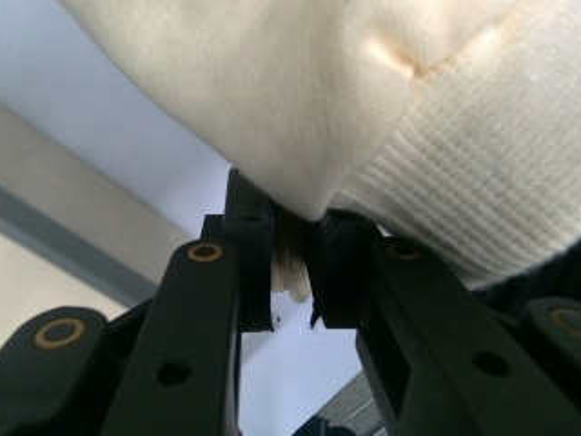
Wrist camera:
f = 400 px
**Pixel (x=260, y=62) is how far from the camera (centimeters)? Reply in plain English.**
The distance from the camera to pixel (x=260, y=62) is 7.7 centimeters.

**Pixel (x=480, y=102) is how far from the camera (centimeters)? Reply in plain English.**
The distance from the camera to pixel (x=480, y=102) is 7.6 centimeters.

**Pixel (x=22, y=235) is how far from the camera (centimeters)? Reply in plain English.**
The distance from the camera to pixel (x=22, y=235) is 11.5 centimeters.

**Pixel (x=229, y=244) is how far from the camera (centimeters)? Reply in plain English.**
The distance from the camera to pixel (x=229, y=244) is 7.9 centimeters.

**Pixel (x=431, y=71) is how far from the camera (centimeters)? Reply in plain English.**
The distance from the camera to pixel (x=431, y=71) is 7.2 centimeters.

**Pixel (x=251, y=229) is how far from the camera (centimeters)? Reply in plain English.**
The distance from the camera to pixel (x=251, y=229) is 8.3 centimeters.

